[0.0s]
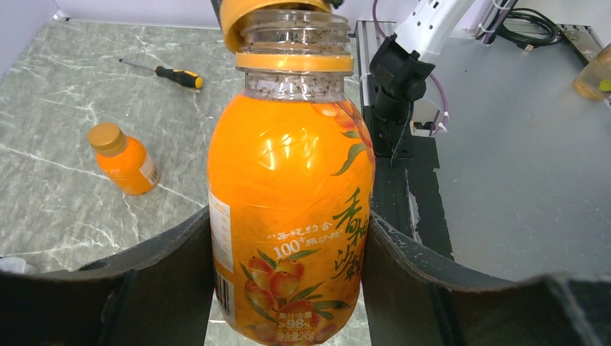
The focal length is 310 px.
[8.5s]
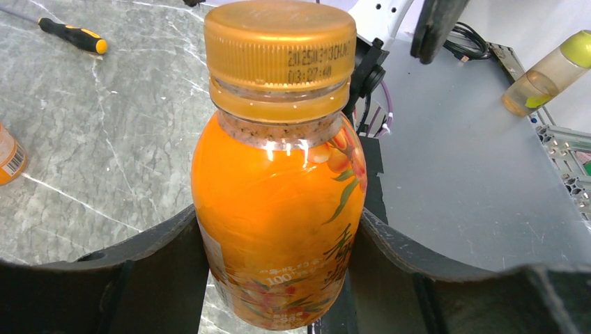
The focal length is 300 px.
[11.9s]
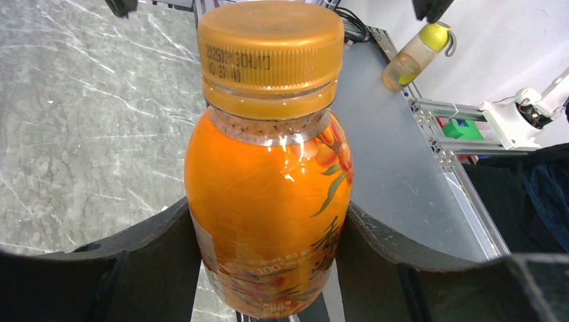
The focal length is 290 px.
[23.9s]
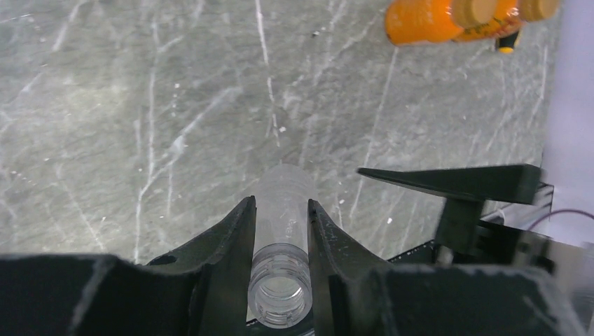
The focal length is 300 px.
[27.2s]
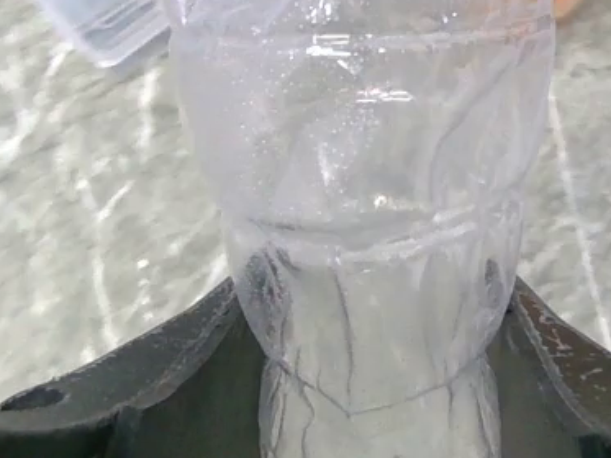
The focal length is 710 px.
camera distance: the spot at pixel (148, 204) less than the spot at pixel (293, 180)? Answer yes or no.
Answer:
No
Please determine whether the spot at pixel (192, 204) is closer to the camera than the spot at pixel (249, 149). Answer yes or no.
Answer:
No
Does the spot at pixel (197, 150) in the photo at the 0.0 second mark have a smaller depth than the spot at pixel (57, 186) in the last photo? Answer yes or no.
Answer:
No
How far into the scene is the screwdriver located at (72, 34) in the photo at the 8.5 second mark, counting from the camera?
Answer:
43.6 cm
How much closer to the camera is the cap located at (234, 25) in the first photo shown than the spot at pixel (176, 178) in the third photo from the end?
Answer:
30.4 cm
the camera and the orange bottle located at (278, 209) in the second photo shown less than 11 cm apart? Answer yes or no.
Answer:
Yes
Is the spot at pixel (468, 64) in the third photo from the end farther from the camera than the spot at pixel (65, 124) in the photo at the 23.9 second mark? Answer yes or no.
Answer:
Yes
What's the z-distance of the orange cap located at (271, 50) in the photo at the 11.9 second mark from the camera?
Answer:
6.5 cm
